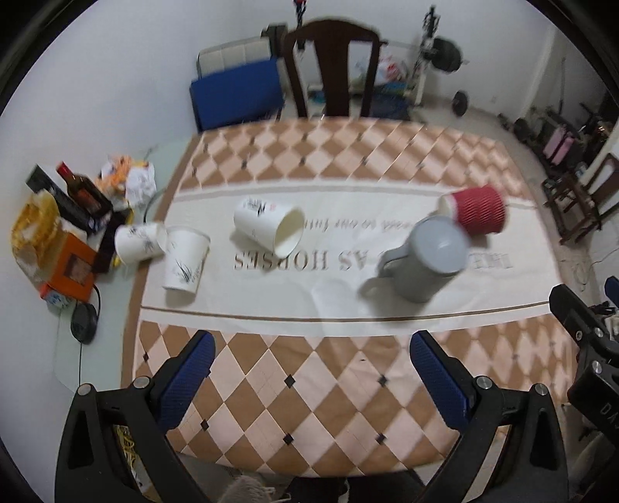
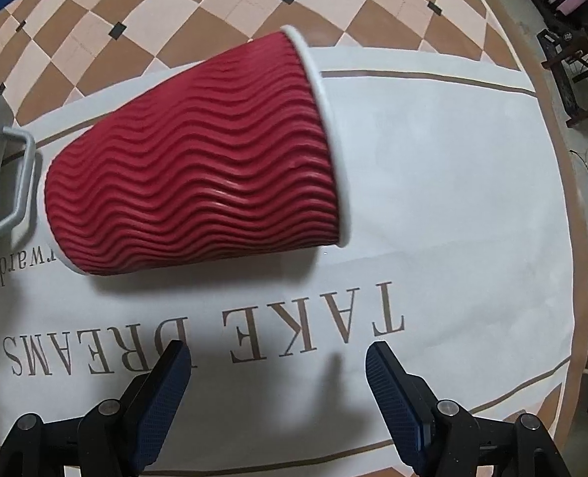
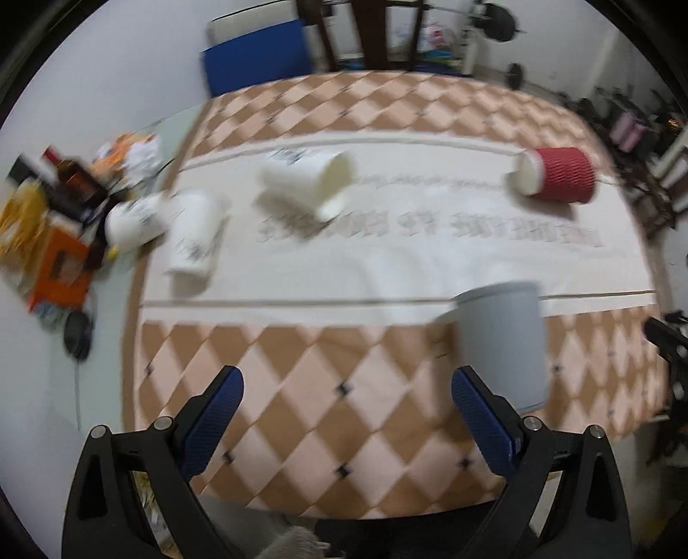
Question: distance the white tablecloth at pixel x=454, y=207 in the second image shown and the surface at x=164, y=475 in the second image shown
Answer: approximately 9.6 in

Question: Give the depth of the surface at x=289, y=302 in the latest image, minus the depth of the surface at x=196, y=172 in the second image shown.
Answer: 7.2 in

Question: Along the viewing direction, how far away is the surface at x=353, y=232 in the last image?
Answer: approximately 11.1 in

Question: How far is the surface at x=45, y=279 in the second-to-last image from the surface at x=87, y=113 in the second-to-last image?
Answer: approximately 4.1 in

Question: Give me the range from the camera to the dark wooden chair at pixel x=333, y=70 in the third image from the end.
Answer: approximately 28.9 in

